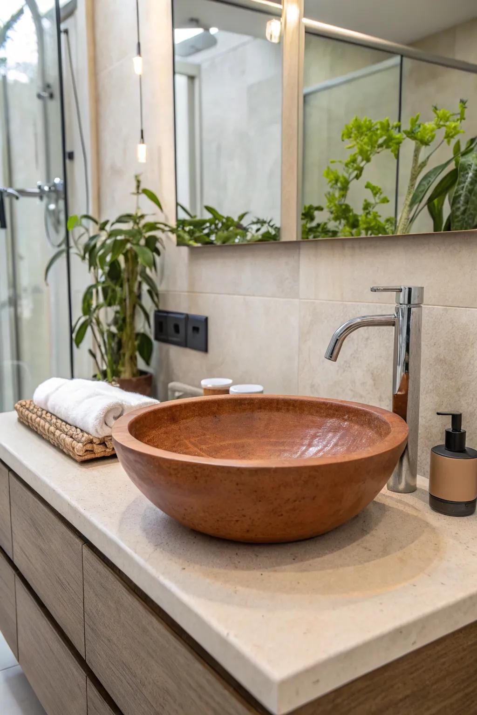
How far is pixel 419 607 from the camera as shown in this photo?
0.62 metres

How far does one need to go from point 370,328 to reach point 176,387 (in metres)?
0.67

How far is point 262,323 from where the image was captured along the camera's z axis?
4.73 feet

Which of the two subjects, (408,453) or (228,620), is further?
(408,453)

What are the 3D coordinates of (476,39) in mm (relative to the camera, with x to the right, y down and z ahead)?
(348, -465, 905)

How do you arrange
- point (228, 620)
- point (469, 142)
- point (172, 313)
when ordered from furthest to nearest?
point (172, 313) > point (469, 142) > point (228, 620)

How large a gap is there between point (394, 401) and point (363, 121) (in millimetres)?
510

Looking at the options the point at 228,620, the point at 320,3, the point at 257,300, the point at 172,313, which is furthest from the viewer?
the point at 172,313

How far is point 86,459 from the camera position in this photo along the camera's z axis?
1081mm

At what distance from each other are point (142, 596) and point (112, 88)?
68.7 inches

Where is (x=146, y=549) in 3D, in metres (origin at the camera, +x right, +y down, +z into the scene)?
(-0.11, 0.23, 0.75)

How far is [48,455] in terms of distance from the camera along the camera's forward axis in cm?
114

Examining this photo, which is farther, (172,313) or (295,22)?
(172,313)

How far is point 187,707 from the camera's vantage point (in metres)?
0.64

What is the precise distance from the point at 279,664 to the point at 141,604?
0.80 feet

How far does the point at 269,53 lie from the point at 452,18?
1.61ft

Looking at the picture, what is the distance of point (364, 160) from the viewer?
1.11m

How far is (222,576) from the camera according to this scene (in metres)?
0.69

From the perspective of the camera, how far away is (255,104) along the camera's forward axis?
4.56ft

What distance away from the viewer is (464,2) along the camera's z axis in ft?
3.01

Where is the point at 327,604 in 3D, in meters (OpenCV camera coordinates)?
(0.09, 0.25, 0.63)

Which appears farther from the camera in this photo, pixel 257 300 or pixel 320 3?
pixel 257 300

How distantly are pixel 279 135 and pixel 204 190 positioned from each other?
1.07 feet
